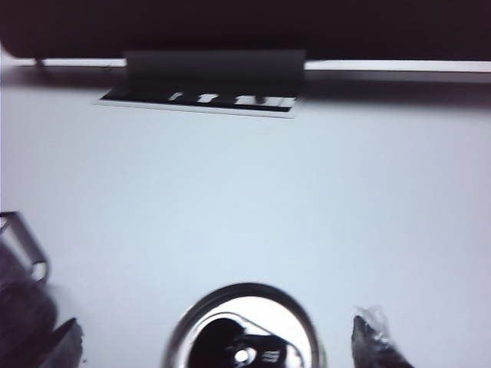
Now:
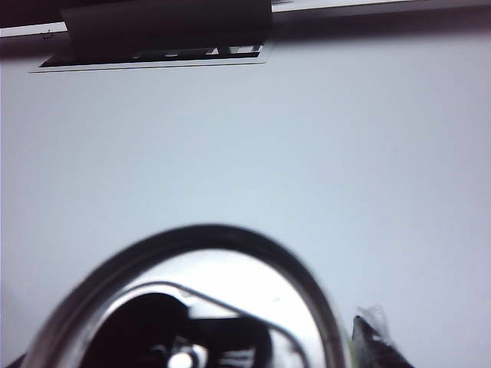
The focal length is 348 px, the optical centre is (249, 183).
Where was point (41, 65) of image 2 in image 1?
[101, 98]
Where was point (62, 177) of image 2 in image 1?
[122, 204]
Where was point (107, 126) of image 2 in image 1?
[160, 162]
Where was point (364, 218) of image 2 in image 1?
[366, 267]
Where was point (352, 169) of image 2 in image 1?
[360, 225]
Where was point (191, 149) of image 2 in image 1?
[229, 192]
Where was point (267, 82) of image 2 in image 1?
[295, 137]
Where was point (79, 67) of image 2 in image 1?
[135, 104]
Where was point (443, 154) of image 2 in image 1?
[436, 220]
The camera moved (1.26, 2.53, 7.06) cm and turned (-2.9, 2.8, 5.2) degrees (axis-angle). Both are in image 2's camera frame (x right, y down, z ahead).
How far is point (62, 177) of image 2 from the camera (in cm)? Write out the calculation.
Match in image 1: (122, 204)
Lens distortion: small
Without the rotation = (122, 204) rotated by (2.9, -2.8, -5.2) degrees = (104, 199)
Disparity in x = 104 − 62 = 42 px
Pixels from centre = 104 − 249 = -145 px
Depth = (focal length × move right − pixels from centre × move ahead) ÷ disparity = (348 × 1.26 − (-145) × 7.06) ÷ 42 = (438.48 − (-1023.7)) ÷ 42 = 1462.18 ÷ 42 = 34.8 cm
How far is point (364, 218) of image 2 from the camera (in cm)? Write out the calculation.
Match in image 1: (366, 267)
Lens distortion: small
Without the rotation = (366, 267) rotated by (2.9, -2.8, -5.2) degrees = (352, 238)
Disparity in y = 238 − 218 = 20 px
Pixels from centre = 238 − 183 = 55 px
Depth = (focal length × move down − pixels from centre × move ahead) ÷ disparity = (348 × 2.53 − 55 × 7.06) ÷ 20 = (880.44 − 388.3) ÷ 20 = 492.14 ÷ 20 = 24.6 cm
